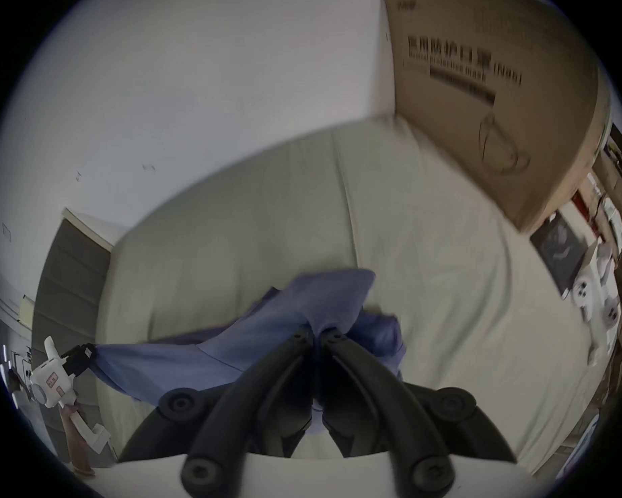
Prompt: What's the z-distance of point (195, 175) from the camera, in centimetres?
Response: Approximately 60 centimetres

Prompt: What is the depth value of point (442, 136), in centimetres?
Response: Approximately 39 centimetres

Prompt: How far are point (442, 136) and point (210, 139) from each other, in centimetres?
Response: Approximately 73 centimetres

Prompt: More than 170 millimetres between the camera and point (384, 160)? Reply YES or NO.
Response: YES

